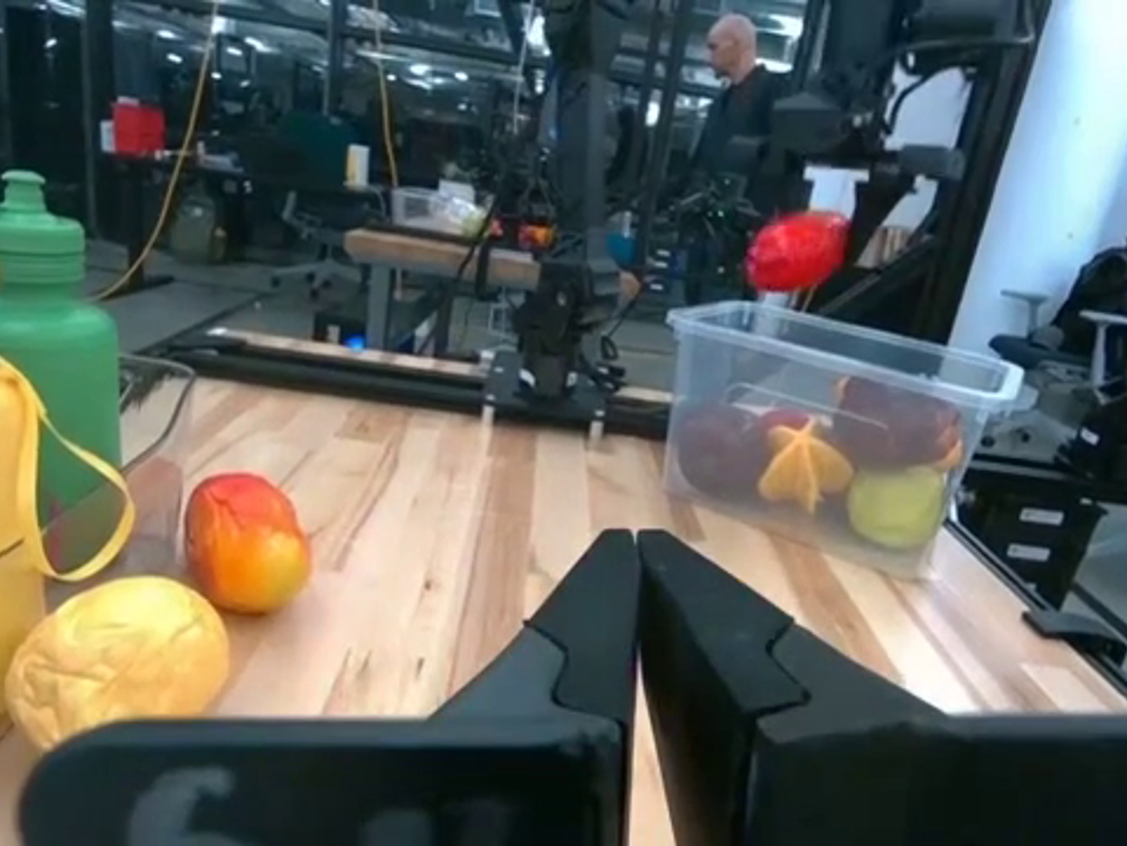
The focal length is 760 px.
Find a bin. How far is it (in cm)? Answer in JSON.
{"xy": [832, 412], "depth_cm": 55.2}
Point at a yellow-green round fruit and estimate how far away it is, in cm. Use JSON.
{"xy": [900, 497], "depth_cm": 54.7}
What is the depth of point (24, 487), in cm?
28.8
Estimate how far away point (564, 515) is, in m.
0.578
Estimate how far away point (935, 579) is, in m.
0.570
